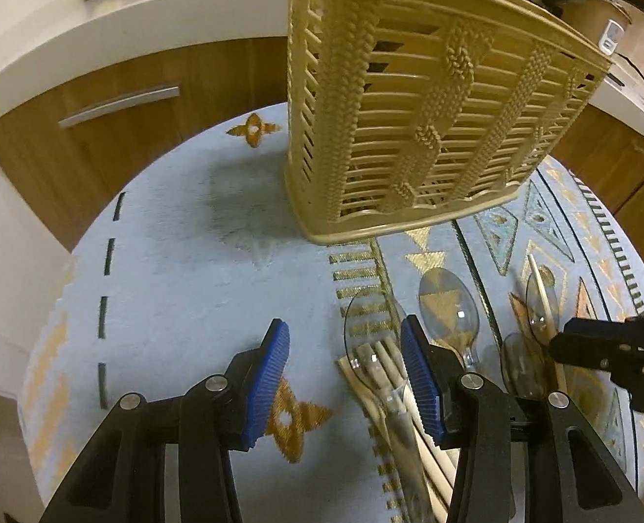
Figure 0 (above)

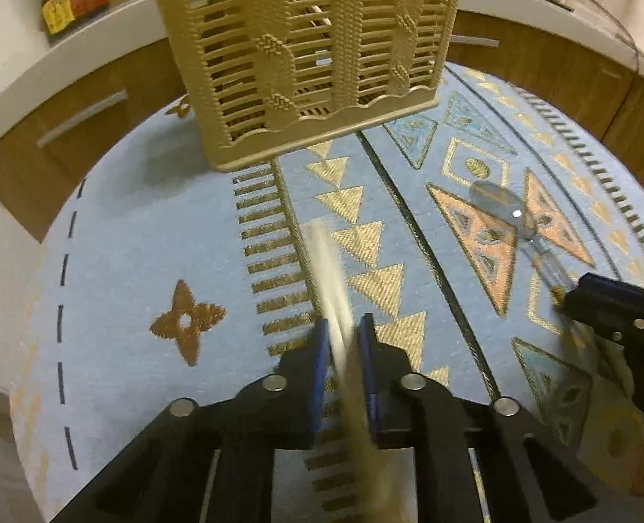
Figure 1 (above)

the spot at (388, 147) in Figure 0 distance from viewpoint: 119 mm
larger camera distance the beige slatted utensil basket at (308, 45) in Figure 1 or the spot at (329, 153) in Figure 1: the spot at (329, 153) in Figure 1
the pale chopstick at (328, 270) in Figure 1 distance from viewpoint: 147 mm
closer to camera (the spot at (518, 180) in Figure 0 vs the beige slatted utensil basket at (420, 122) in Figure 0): the beige slatted utensil basket at (420, 122) in Figure 0
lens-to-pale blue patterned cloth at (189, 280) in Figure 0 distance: 161 mm
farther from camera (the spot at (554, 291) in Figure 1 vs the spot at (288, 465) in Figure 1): the spot at (554, 291) in Figure 1
